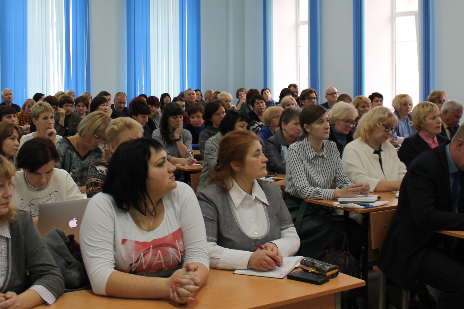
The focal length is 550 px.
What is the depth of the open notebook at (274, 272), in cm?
248.4
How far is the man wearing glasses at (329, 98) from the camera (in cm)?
953.9
